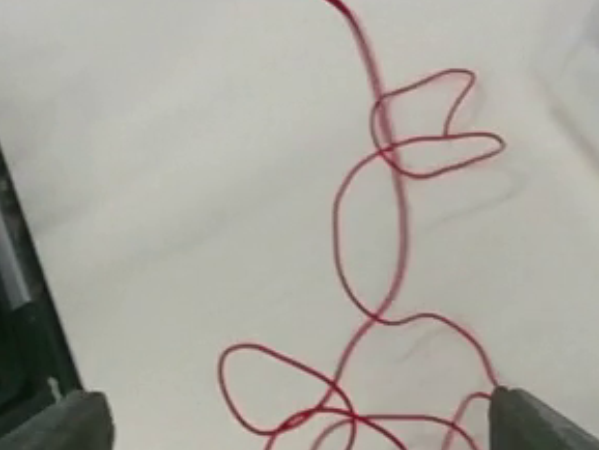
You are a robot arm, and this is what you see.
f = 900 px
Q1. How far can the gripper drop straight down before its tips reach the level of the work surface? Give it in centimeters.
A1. 20.6 centimeters.

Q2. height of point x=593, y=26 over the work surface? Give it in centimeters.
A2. 4.5 centimeters.

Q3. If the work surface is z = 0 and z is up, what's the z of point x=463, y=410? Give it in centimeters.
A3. 0.0 centimeters.

